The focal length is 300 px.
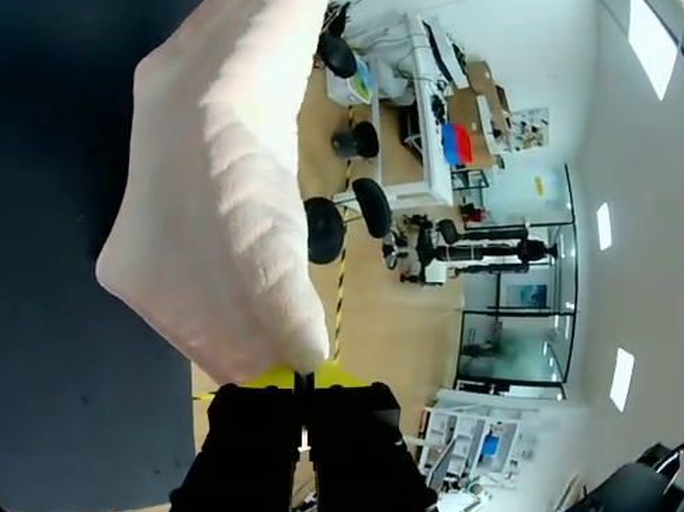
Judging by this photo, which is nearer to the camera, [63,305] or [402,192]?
[63,305]

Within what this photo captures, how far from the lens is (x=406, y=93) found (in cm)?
228.3

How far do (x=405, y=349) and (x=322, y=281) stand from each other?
1.35 m

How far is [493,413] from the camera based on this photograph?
2.77 metres

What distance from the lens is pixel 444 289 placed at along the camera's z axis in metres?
3.50

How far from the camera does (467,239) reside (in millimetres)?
2497

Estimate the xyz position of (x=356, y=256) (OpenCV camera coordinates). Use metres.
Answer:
(0.097, 0.000, 2.040)

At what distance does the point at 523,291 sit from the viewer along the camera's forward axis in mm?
3738

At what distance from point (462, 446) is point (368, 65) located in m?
4.03

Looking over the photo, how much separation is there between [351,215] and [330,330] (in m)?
0.77

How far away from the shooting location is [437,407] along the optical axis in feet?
10.42

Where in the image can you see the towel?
(231, 162)

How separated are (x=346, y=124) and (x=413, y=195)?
2.707 feet

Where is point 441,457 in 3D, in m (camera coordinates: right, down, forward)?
(0.872, 1.641, 1.919)

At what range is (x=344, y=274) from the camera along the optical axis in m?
1.93

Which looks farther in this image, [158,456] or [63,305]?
[158,456]

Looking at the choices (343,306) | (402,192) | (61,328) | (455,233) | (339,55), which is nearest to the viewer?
(61,328)

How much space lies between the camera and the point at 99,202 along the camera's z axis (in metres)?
0.31
